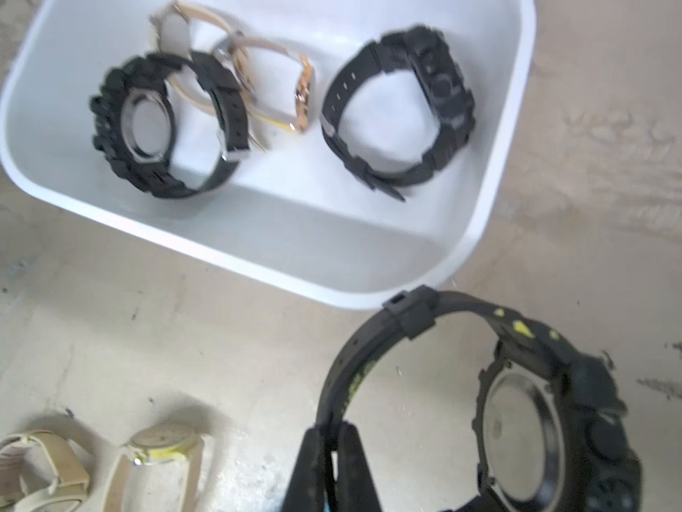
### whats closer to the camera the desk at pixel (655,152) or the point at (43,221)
the desk at pixel (655,152)

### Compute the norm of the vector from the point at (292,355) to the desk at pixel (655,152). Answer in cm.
around 22.2 cm

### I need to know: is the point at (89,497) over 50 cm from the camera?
no

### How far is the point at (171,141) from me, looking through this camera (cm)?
around 23.5 cm

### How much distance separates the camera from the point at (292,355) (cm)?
around 20.5 cm

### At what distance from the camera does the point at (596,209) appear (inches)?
around 7.8 in

